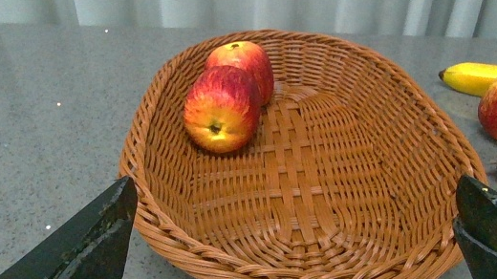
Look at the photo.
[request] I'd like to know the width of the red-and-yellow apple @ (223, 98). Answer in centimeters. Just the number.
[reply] 6.4
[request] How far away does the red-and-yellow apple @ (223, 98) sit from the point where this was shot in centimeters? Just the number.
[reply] 30.7
